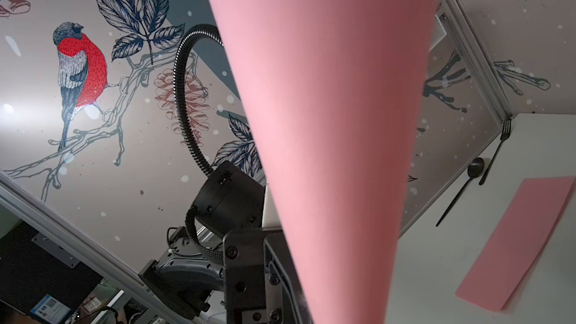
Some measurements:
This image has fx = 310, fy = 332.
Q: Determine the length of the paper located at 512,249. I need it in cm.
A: 30.1 cm.
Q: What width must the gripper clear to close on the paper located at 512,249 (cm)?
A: 9.2 cm.
